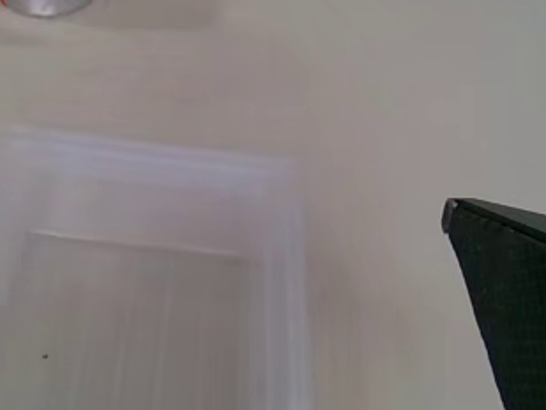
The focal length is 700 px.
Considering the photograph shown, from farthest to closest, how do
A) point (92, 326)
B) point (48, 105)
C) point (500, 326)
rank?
point (48, 105), point (92, 326), point (500, 326)

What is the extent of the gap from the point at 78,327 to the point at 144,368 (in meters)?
0.03

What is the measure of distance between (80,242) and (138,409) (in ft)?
0.21

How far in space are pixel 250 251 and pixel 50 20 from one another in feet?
0.52

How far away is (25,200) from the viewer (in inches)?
9.58

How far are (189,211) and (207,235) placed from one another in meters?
0.01

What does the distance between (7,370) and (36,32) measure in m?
0.17

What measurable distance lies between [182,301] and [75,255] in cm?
4.1

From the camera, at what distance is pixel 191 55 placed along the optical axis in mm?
315

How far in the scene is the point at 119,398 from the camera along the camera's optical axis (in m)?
0.21

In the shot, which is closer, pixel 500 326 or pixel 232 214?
pixel 500 326

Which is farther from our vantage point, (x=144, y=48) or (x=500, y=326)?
(x=144, y=48)

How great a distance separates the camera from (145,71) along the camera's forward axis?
0.996 feet

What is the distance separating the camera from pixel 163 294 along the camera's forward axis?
0.23 metres

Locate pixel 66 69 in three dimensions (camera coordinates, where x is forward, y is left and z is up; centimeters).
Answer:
(29.5, 9.2, 6.0)

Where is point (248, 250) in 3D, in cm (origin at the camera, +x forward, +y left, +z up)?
(24.9, 1.0, -1.6)

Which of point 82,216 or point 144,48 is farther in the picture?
point 144,48

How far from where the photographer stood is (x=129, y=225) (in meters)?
0.25

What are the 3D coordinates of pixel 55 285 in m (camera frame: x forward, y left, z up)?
(0.226, 0.073, -0.027)

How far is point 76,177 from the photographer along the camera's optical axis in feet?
0.83

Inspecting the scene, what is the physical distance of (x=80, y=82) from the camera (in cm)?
29.1

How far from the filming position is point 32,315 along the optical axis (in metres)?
0.22

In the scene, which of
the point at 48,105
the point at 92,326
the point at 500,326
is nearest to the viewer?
the point at 500,326
